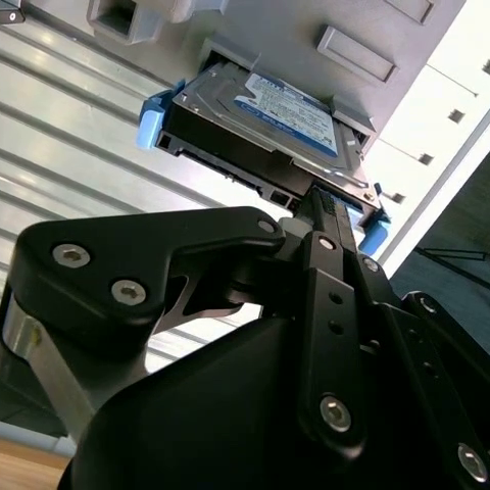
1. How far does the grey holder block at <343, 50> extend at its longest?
About 5.5 cm.
